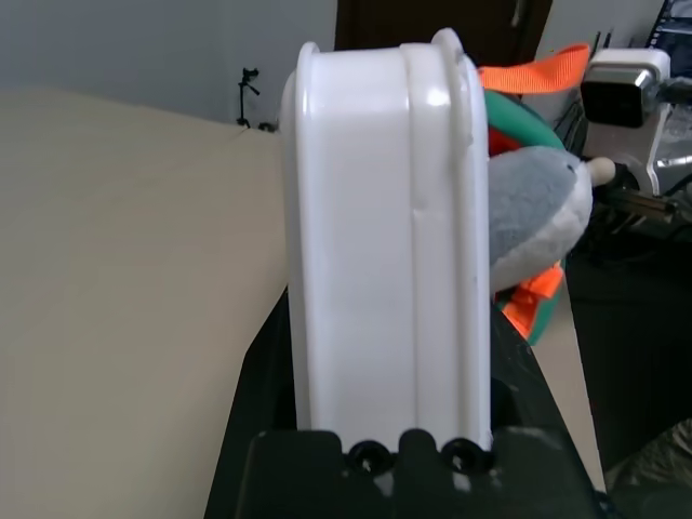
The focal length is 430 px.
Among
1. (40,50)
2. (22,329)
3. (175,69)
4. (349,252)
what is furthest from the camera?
(175,69)

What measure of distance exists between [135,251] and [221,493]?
44.3 cm

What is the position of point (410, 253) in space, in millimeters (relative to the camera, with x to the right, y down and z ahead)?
(10, -1, 67)

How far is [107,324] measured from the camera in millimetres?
362

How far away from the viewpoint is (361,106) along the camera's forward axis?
6.6cm

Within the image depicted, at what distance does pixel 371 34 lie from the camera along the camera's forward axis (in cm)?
237.1

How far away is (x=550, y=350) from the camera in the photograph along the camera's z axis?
43.3 centimetres

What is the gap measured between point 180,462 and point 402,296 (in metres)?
0.273

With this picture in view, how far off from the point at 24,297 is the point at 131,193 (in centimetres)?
21.7

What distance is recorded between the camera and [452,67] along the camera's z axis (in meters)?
0.066

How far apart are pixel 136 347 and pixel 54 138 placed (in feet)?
1.596

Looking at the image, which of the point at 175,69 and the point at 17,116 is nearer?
the point at 17,116

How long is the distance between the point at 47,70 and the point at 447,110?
1.900 metres

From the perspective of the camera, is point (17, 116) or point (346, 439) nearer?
point (346, 439)

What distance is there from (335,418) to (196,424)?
273 mm

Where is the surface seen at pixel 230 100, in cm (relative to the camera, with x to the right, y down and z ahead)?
(-76.8, -106.1, 275.9)

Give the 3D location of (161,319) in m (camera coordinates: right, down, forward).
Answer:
(-0.168, 0.051, 0.379)

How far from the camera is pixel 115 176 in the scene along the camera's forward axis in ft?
1.897

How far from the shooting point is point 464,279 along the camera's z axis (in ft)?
0.219

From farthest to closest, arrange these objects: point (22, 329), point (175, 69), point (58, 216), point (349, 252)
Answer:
point (175, 69) → point (58, 216) → point (22, 329) → point (349, 252)

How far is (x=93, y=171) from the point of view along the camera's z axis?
58.2 centimetres

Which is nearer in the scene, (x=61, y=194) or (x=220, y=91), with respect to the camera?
(x=61, y=194)

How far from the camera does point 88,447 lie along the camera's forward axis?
276 mm
